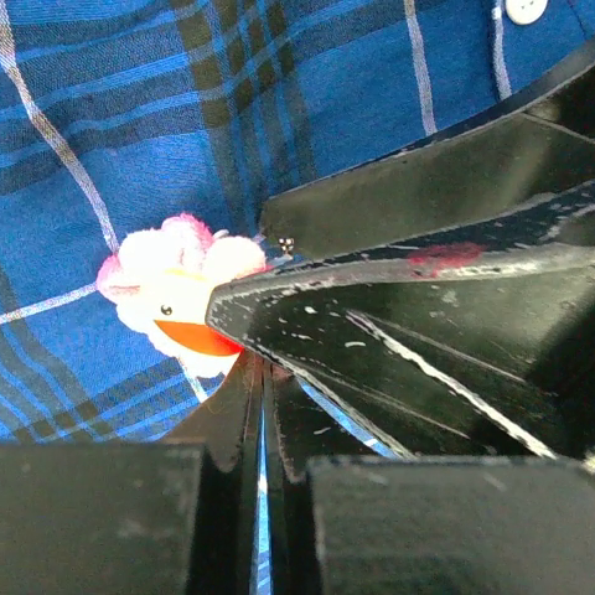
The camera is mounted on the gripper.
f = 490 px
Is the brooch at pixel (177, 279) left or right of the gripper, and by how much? left: 2.4 cm
